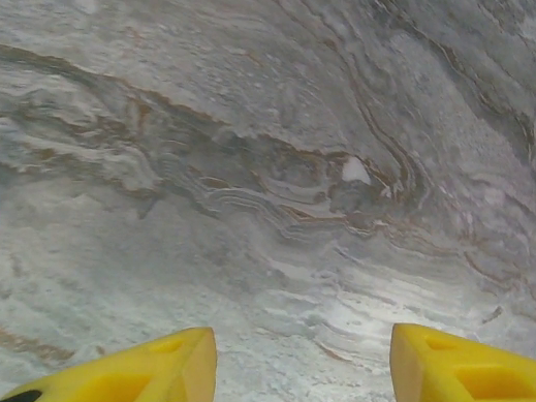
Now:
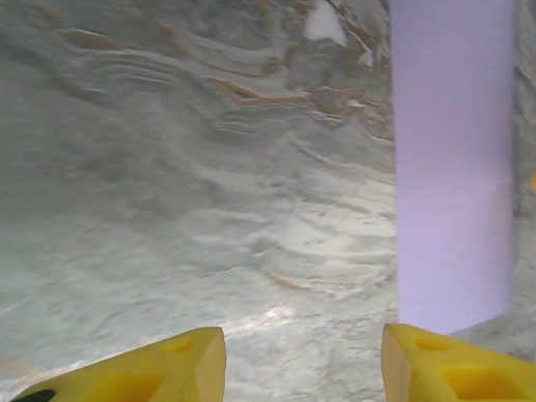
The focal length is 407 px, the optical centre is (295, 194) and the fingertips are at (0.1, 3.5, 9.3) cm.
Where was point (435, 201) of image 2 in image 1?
[453, 300]
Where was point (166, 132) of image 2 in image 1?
[253, 237]
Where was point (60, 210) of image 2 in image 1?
[188, 281]
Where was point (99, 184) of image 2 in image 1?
[212, 267]
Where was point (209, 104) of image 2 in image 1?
[280, 221]
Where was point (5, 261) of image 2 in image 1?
[154, 311]
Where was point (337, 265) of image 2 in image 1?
[372, 344]
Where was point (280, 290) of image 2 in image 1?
[327, 359]
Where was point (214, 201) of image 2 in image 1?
[281, 284]
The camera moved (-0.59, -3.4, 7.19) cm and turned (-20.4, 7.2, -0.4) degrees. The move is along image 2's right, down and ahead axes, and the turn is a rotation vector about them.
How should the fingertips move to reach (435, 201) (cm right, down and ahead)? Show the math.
In image 1: (453, 300)
Lens distortion: small
Without the rotation = (453, 300) rotated by (20.4, -7.2, 0.4) degrees = (393, 152)
Parallax in y = 152 − 201 = -49 px
Pixels from centre = 152 − 194 = -42 px
Depth = (focal length × move down − pixels from centre × move ahead) / parallax = (407 × (-3.4) − (-42) × 7.19) / (-49) = (-1383.8 − (-301.98)) / (-49) = -1081.82 / (-49) = 22.1 cm
Right of the camera = (x − centre x) × depth / focal length = (435 − 295) × 22.1 / 407 = 7.6 cm
Down from the camera = (y − centre y) × depth / focal length = (201 − 194) × 22.1 / 407 = 0.4 cm
Offset = (right, down, depth) − fingertips = (7.6, 0.4, 22.1) − (0.1, 3.5, 9.3) = (7.5, -3.1, 12.8) cm
Between the fingers? no
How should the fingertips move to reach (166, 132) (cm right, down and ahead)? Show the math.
In image 1: (253, 237)
Lens distortion: small
Without the rotation = (253, 237) rotated by (20.4, -7.2, 0.4) degrees = (198, 88)
Parallax in y = 88 − 132 = -44 px
Pixels from centre = 88 − 194 = -106 px
Depth = (focal length × move down − pixels from centre × move ahead) / parallax = (407 × (-3.4) − (-106) × 7.19) / (-44) = (-1383.8 − (-762.14)) / (-44) = -621.66 / (-44) = 14.1 cm
Right of the camera = (x − centre x) × depth / focal length = (166 − 295) × 14.1 / 407 = -4.5 cm
Down from the camera = (y − centre y) × depth / focal length = (132 − 194) × 14.1 / 407 = -2.1 cm
Offset = (right, down, depth) − fingertips = (-4.5, -2.1, 14.1) − (0.1, 3.5, 9.3) = (-4.6, -5.6, 4.8) cm
Between the fingers? no
